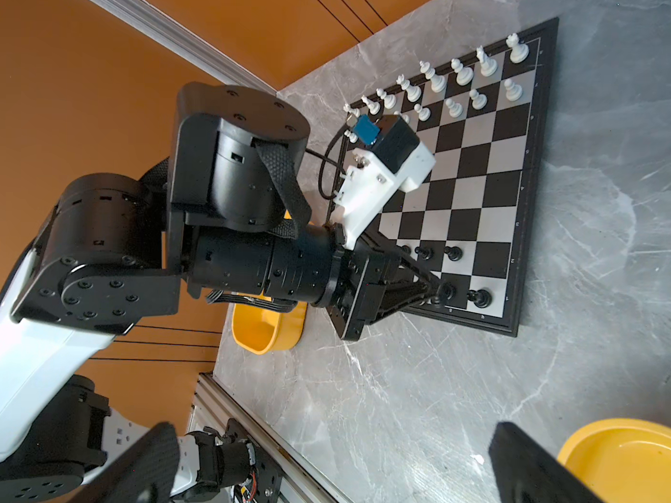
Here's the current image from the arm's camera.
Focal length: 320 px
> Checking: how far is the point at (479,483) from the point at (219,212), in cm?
34
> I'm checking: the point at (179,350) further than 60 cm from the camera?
yep
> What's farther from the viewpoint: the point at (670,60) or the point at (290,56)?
point at (290,56)
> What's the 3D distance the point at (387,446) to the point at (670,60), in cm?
46
